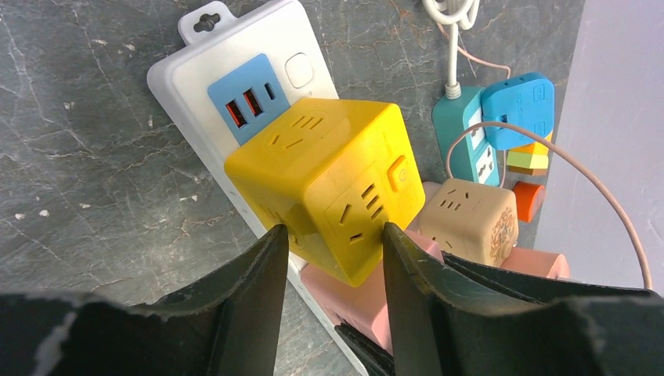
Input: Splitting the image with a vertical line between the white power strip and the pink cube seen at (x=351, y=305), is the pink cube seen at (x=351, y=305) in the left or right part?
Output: right
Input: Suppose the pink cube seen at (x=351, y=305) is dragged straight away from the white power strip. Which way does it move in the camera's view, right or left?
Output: right
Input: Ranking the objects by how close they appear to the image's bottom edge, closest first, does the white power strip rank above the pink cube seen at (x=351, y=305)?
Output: no
